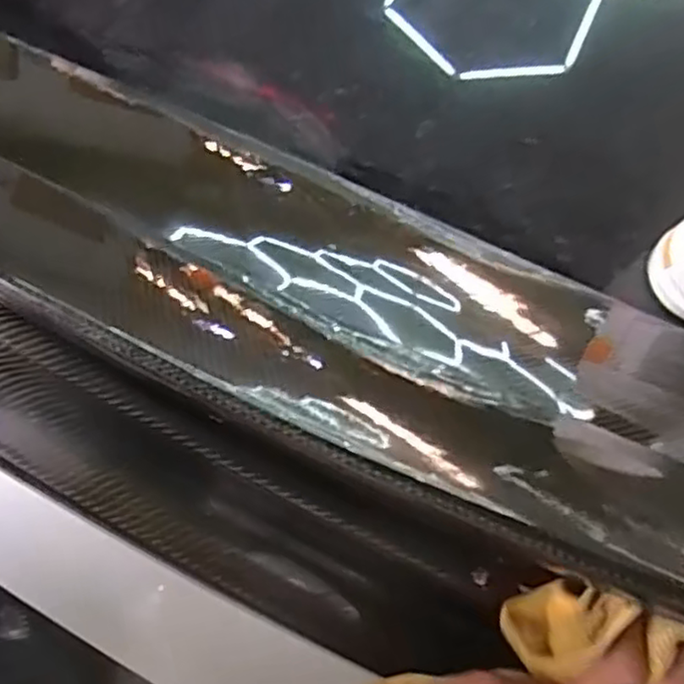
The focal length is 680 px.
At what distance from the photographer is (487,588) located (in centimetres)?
35.5

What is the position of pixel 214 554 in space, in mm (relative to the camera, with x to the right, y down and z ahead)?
(-78, 126, 385)

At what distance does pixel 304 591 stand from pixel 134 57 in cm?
59.6

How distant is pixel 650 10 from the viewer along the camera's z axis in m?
2.009

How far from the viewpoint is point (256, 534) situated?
376mm

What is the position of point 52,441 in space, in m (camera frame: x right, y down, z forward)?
(-0.183, 0.063, 0.389)

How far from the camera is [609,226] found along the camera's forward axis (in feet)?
2.267

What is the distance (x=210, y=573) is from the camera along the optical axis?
15.35 inches

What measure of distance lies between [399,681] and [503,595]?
81 millimetres

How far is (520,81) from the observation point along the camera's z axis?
1.736 m

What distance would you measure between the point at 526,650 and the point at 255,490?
0.470 feet

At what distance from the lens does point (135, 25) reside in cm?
74.2

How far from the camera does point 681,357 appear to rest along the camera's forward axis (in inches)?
25.81

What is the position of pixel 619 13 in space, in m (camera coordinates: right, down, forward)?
(0.669, -0.848, 2.046)

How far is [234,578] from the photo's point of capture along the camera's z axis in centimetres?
38.9

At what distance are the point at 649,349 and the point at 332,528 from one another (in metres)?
0.407
